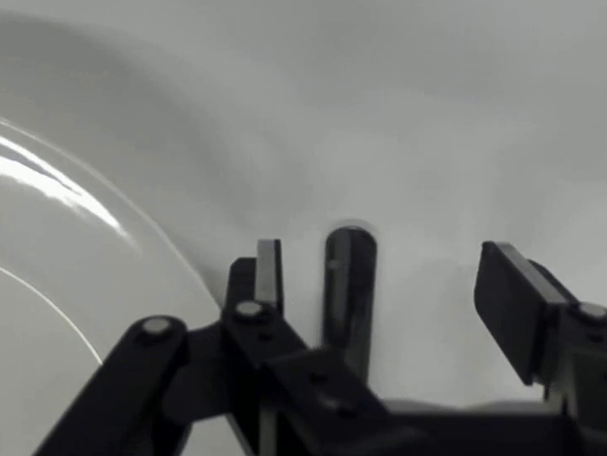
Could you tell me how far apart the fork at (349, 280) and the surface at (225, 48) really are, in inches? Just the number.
3.2
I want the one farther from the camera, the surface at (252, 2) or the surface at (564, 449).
surface at (252, 2)
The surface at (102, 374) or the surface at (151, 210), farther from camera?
surface at (151, 210)
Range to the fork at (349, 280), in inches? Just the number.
7.1
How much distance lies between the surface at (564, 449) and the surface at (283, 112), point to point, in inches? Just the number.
4.8
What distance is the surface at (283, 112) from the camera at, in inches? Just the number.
7.0
